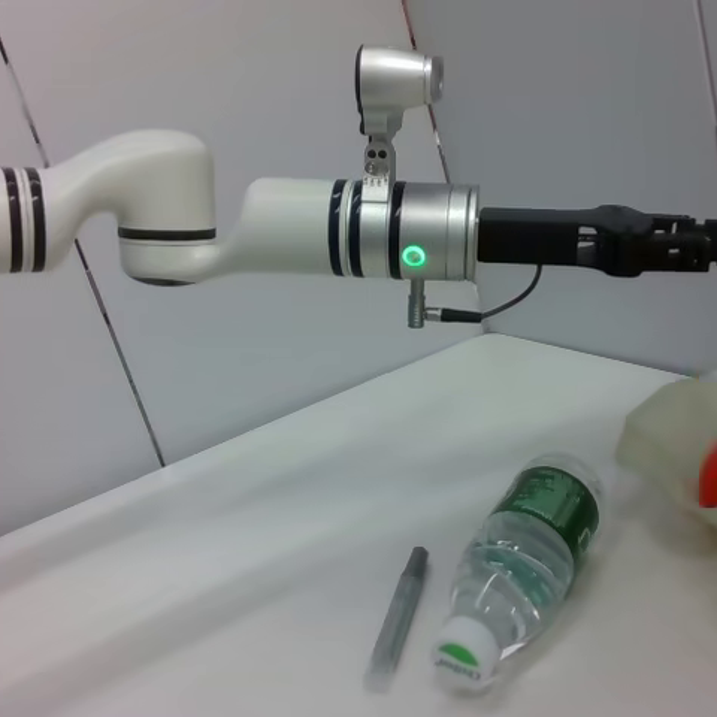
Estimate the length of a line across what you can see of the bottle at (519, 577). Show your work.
Actual size ≈ 5.9 cm
Endpoints: (467, 551), (563, 599)
Apparent size = √((563 - 467)² + (599 - 551)²) = 107 px
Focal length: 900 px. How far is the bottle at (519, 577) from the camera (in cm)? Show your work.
Depth = focal length · actual size / apparent size = 900 · 5.9 / 107 = 49.6 cm
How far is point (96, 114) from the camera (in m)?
0.861
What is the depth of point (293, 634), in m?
0.570
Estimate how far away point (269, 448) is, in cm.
89.4
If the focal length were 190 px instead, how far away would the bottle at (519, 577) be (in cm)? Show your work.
Depth = focal length · actual size / apparent size = 190 · 5.9 / 107 = 10.5 cm
